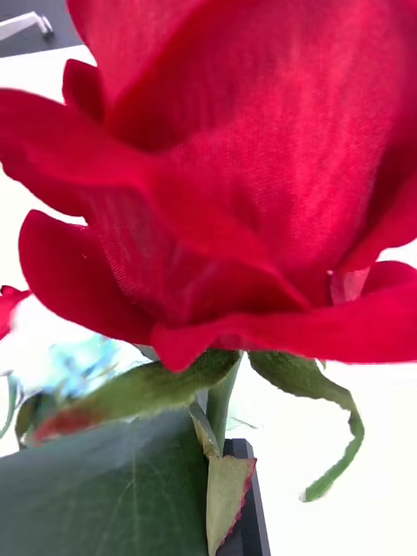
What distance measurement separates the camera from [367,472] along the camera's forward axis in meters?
0.23

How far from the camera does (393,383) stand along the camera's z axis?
0.24 metres

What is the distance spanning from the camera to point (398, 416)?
232mm

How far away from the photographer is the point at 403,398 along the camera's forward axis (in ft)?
0.77

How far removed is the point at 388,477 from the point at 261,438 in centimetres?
8.6

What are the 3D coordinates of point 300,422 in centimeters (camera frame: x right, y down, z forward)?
(6.9, 10.3, 24.3)

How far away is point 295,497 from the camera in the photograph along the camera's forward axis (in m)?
0.23

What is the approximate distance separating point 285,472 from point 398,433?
82 millimetres

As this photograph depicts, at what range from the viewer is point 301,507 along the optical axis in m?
0.23

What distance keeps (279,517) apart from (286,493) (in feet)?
0.05

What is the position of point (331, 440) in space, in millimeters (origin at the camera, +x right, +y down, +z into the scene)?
(89, 113, 237)

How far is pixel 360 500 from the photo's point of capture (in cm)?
22.6

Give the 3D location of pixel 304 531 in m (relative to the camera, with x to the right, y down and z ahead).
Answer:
(0.068, 0.170, 0.228)

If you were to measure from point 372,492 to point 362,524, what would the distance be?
0.069 ft

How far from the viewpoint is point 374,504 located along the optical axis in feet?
0.73

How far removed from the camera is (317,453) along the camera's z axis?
23.6 centimetres
